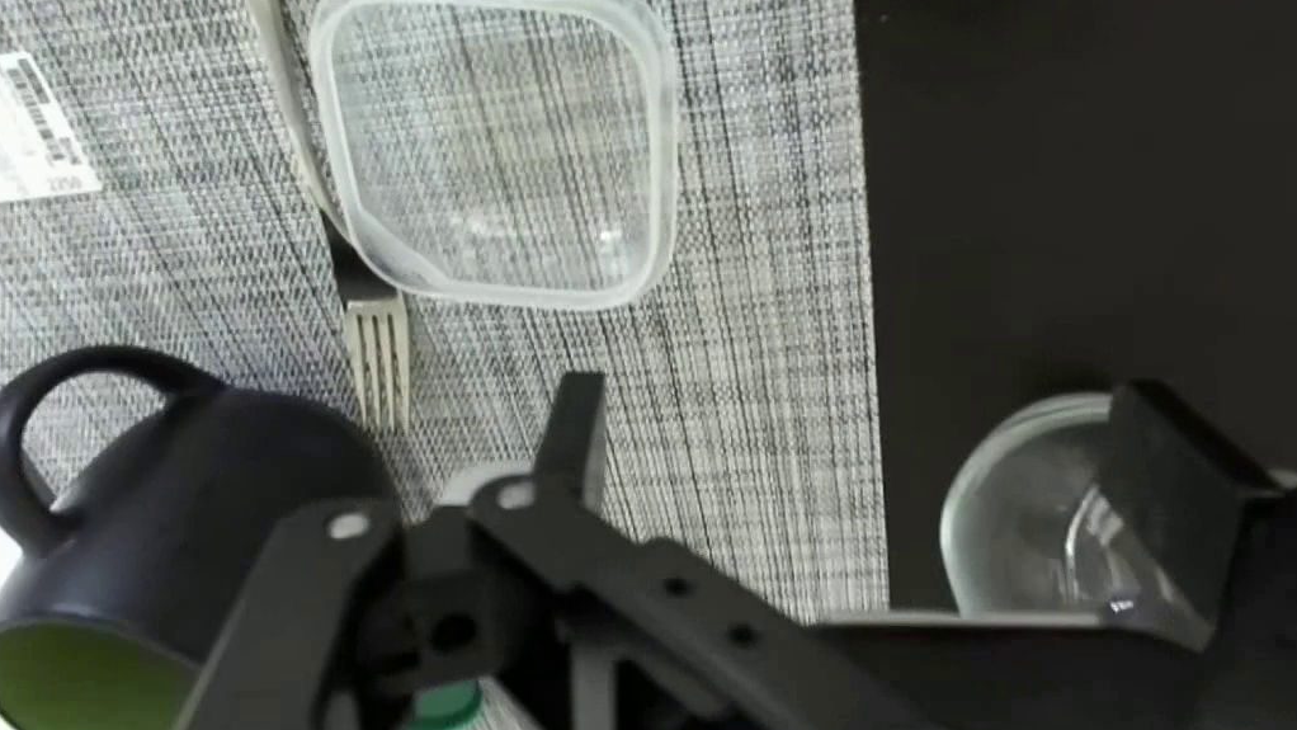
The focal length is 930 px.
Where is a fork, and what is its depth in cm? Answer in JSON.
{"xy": [377, 354], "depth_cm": 31.4}
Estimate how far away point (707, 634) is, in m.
0.084
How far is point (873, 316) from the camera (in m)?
0.282
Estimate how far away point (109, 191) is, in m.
0.294
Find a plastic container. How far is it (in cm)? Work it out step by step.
Location: (500, 147)
Edge pixels: (326, 140), (677, 140)
Apparent size = 677 - 326 = 351 px
True size: about 10.3 cm
Depth = focal length * true size / apparent size = 930 * 10.3 / 351 = 27.3 cm
